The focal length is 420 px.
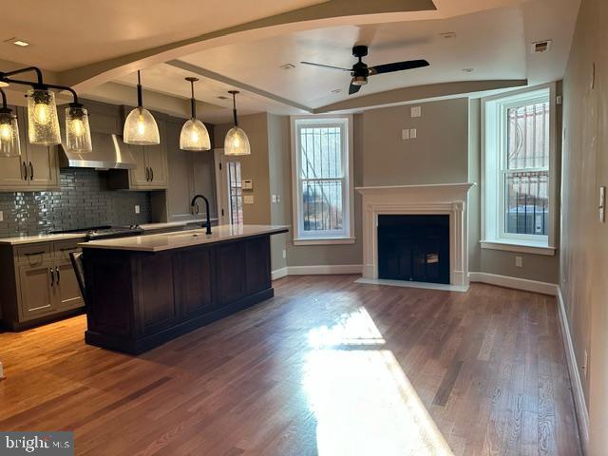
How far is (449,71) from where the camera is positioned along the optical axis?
4793mm

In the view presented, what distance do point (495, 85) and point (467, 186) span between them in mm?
1255

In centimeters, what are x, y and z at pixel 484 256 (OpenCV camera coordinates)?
(246, 38, 568)

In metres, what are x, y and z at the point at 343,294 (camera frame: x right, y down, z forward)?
(0.51, 0.85, 5.36)

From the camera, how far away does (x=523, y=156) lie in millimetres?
5332

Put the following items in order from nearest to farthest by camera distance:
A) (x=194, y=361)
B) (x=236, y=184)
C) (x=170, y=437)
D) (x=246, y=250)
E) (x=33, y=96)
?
(x=33, y=96), (x=170, y=437), (x=194, y=361), (x=246, y=250), (x=236, y=184)

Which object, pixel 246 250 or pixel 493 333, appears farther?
pixel 246 250

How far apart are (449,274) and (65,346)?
459 cm

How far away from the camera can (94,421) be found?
246 cm

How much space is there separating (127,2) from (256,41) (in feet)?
4.25

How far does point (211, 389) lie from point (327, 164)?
14.5ft

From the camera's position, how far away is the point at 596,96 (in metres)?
2.01

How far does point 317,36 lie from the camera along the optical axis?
360cm

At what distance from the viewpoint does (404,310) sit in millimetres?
4566

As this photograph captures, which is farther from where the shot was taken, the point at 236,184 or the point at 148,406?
the point at 236,184

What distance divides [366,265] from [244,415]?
13.2 feet

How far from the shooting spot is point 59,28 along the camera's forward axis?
2883 millimetres

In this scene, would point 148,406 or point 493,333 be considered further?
point 493,333

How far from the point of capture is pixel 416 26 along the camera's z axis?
344 cm

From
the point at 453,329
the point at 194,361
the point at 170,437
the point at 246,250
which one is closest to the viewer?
the point at 170,437

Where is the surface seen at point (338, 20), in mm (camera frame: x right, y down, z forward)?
(224, -1339, 2697)

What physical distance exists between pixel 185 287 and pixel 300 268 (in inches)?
113

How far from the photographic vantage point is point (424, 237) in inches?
231
